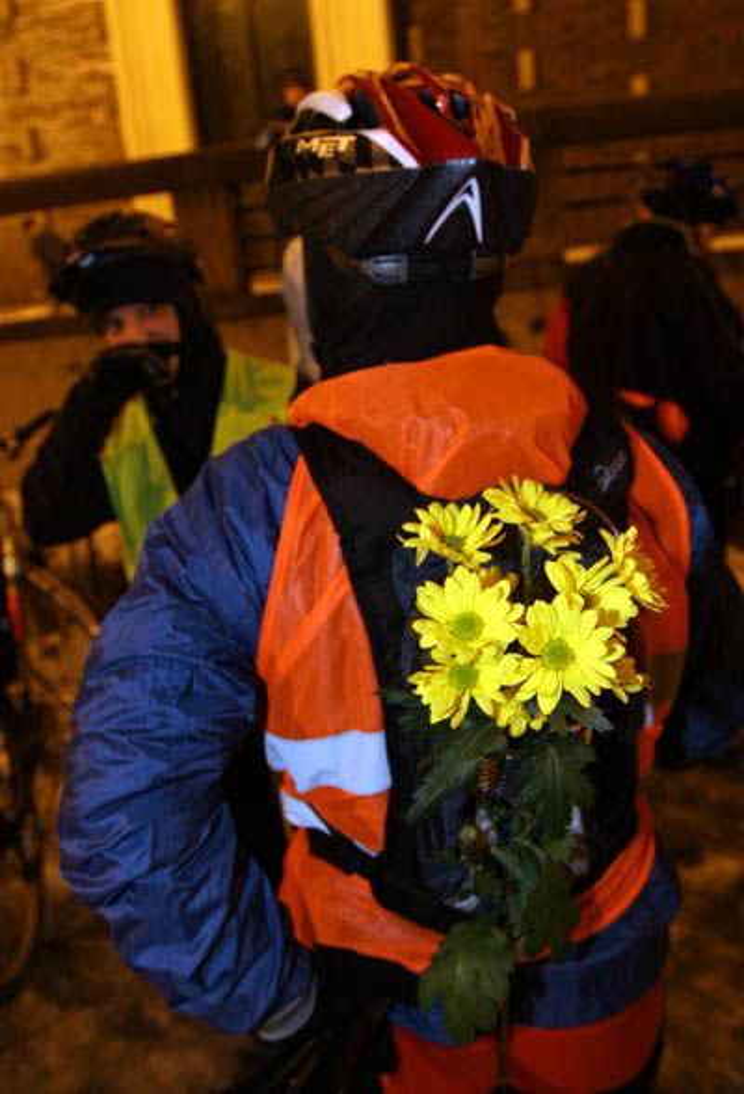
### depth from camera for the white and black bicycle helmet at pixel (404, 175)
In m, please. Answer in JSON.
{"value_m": 1.309}

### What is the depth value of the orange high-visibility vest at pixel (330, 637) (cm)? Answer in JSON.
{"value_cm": 123.5}

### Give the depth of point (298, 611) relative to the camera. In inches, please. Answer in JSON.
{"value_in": 48.7}

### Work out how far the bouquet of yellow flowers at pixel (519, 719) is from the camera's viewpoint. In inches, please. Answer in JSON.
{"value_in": 45.1}

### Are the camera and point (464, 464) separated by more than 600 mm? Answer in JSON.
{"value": true}

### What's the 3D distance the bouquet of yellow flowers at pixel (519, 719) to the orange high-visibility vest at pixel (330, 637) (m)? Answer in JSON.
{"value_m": 0.179}

